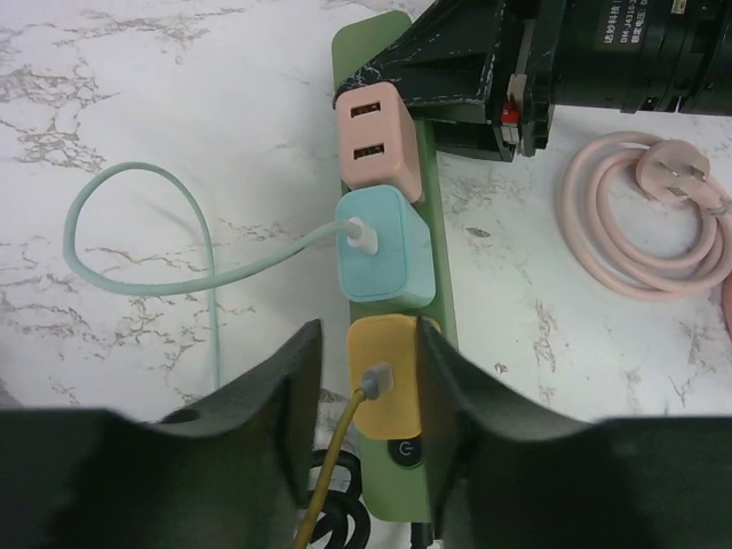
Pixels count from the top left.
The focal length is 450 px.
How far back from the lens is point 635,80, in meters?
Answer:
Roughly 0.189 m from the viewpoint.
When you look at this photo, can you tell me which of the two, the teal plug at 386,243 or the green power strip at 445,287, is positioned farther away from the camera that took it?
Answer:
I'd go with the green power strip.
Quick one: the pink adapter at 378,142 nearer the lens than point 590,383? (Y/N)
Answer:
Y
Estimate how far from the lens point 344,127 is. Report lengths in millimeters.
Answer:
It's roughly 180 mm from the lens.
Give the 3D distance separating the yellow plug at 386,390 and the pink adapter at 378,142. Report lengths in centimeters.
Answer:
Around 9.3 cm, point to point.
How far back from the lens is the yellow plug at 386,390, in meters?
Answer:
The yellow plug at 386,390 sits about 0.152 m away.
